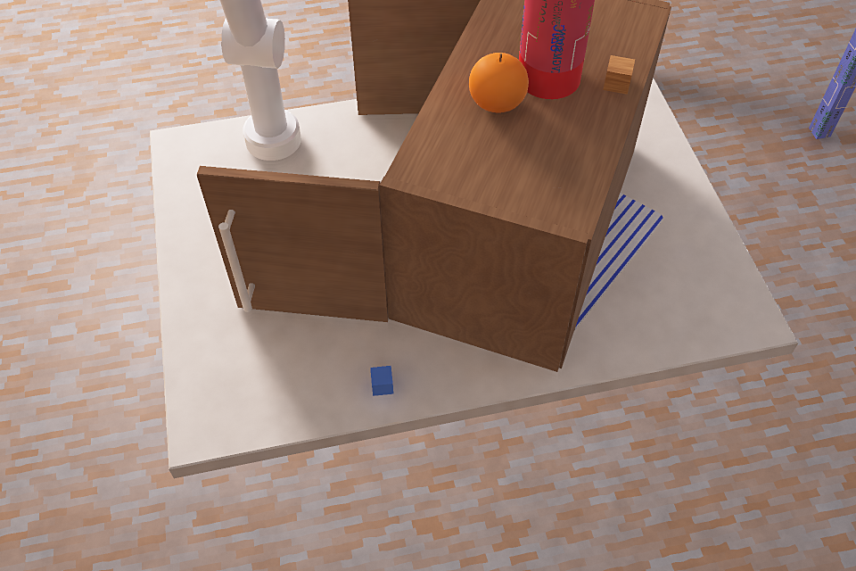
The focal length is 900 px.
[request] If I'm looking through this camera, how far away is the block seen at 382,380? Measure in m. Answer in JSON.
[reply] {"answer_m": 1.10}
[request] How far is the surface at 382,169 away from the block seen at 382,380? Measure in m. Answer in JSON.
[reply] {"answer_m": 0.38}
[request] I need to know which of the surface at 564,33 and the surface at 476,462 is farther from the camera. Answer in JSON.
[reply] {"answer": "surface at 476,462"}
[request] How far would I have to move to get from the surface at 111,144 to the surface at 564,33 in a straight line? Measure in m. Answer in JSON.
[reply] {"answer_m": 1.87}
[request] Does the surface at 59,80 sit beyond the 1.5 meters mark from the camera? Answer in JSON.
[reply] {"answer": true}
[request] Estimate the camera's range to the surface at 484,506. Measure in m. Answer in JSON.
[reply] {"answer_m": 1.90}
